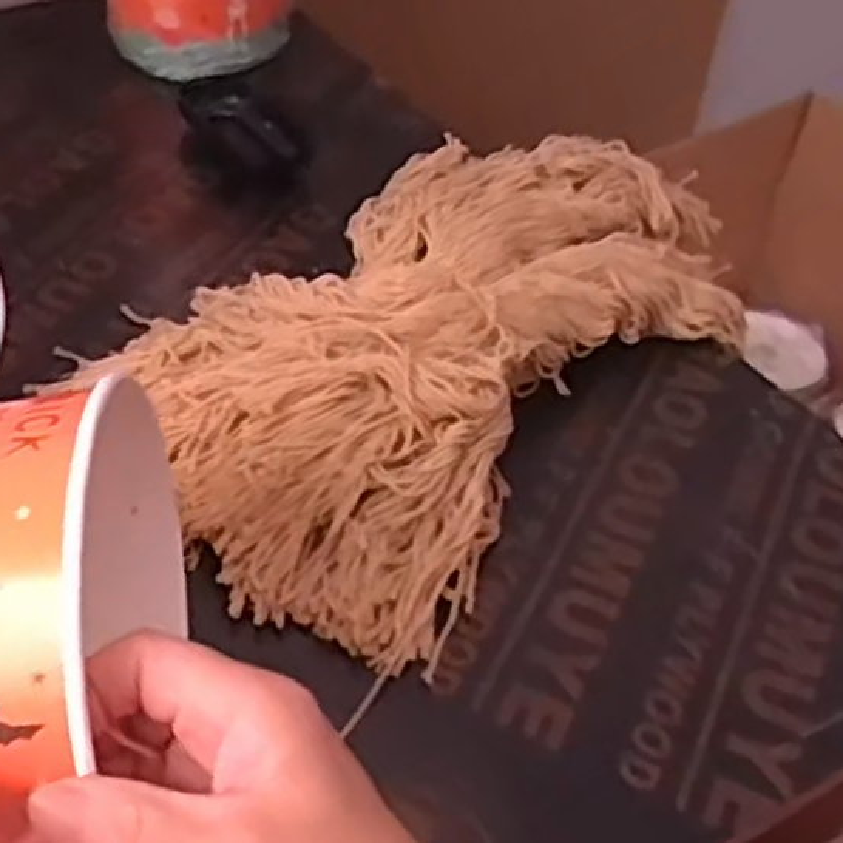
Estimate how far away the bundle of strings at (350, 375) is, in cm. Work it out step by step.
Endpoints: (233, 616), (706, 201)
Physical span ≈ 32.1 cm
Span in pixels = sqrt((706 - 233)^2 + (616 - 201)^2) = 629 px
Focal length ≈ 1150 px
Depth = focal length * physical span / span in pixels = 1150 * 32.1 / 629 = 58.7 cm
